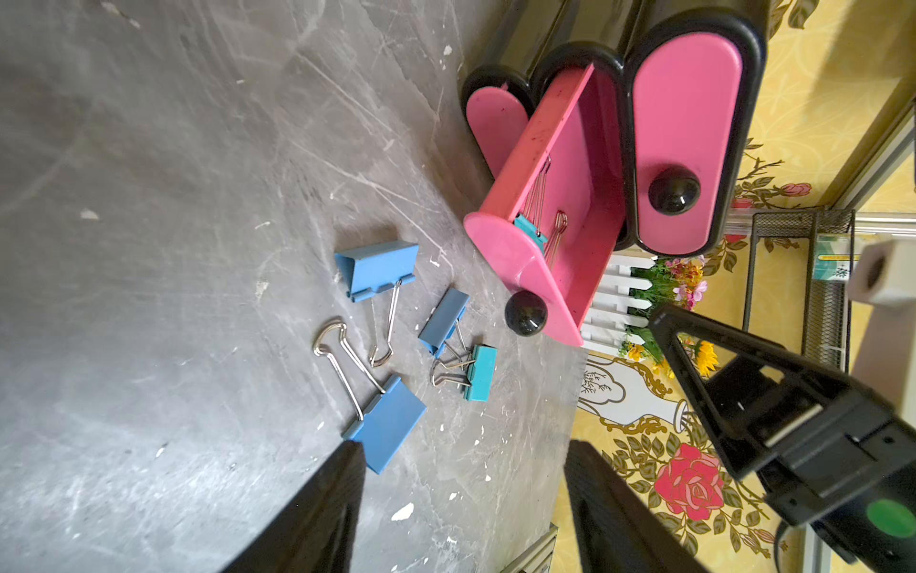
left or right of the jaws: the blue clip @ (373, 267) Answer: left
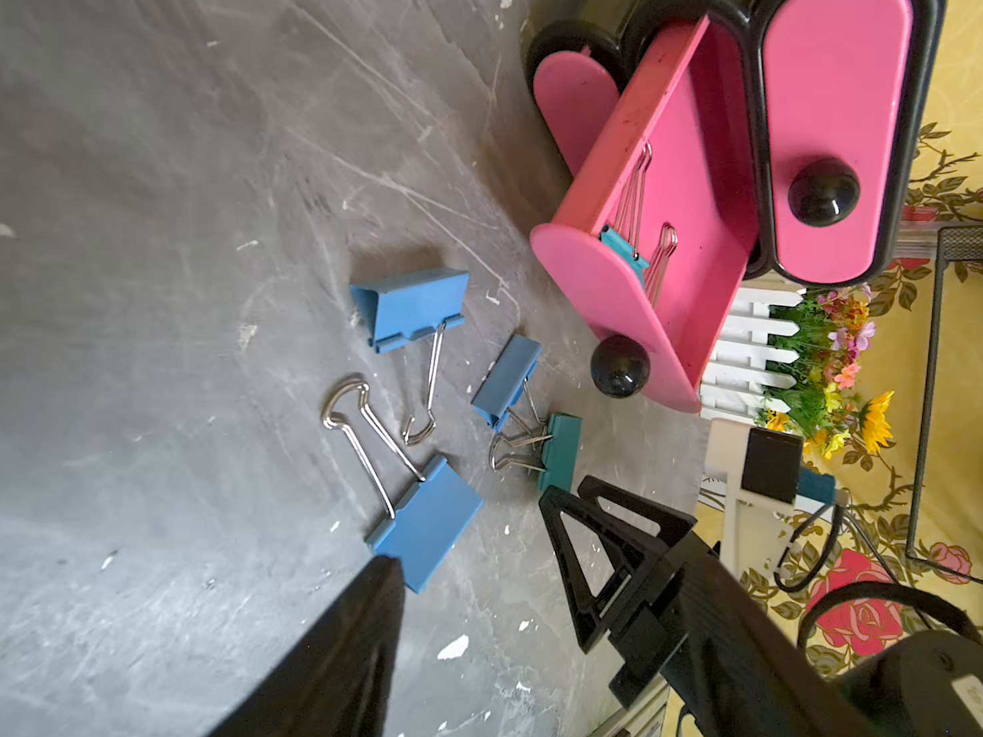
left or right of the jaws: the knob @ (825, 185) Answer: right
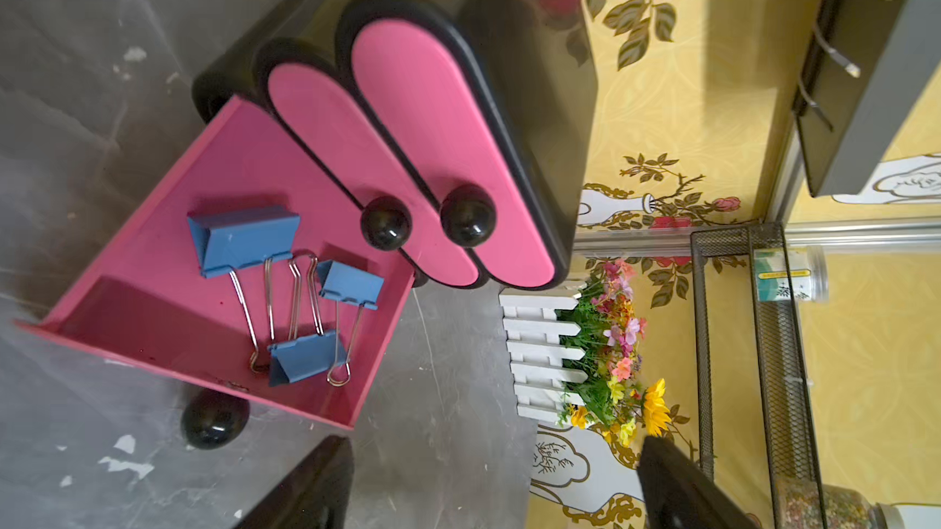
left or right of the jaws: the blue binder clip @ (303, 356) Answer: left
